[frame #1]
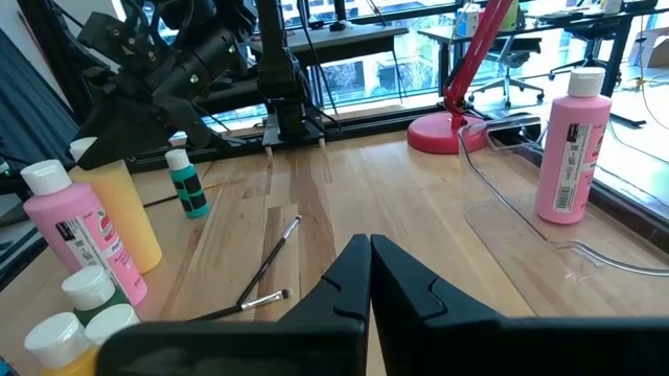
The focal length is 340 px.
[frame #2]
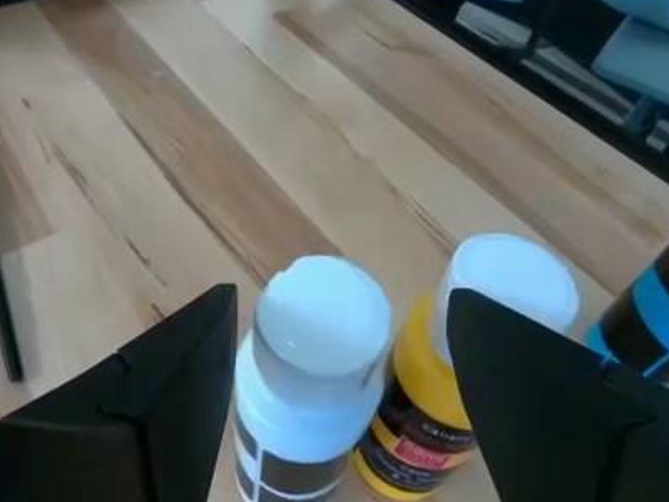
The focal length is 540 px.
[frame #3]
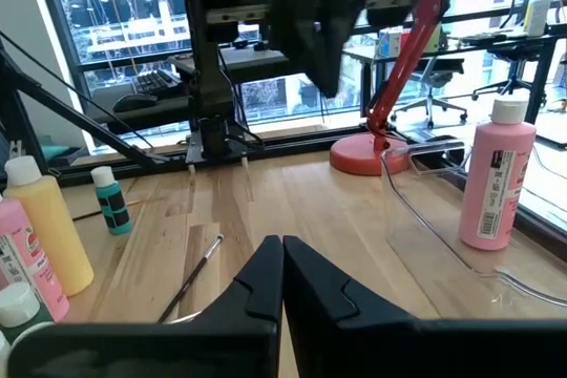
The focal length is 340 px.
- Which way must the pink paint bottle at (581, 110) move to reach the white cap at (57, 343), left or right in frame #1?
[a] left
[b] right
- [a]
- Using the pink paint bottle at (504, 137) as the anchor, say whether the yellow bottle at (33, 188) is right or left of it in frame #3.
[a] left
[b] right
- [a]
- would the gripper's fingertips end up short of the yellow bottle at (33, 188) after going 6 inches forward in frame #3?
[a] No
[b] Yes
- [b]
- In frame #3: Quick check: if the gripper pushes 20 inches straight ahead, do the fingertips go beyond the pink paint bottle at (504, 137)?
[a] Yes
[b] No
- [a]
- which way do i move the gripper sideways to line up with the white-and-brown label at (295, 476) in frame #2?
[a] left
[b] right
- [a]
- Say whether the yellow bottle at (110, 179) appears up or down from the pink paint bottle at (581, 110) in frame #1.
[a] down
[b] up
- [a]
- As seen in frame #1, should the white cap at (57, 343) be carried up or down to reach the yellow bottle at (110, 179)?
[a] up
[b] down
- [a]
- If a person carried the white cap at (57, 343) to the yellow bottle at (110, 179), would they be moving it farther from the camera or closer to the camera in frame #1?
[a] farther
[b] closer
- [a]
